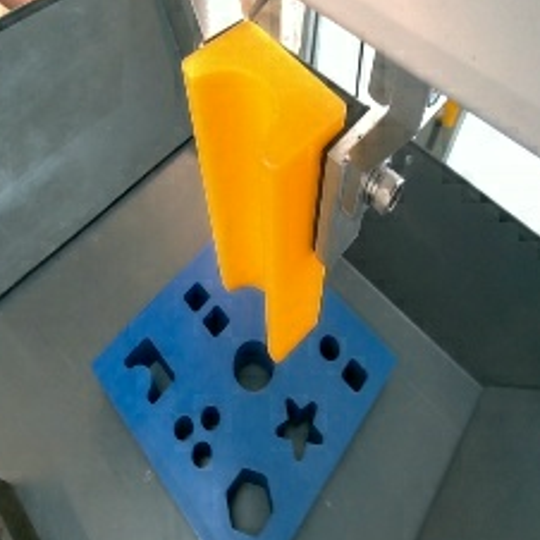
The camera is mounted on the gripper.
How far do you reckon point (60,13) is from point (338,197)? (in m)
0.543
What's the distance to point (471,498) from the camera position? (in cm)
36.4
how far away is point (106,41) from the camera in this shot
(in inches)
20.4
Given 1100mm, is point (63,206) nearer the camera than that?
yep
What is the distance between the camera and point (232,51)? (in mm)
123
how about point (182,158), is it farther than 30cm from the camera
yep
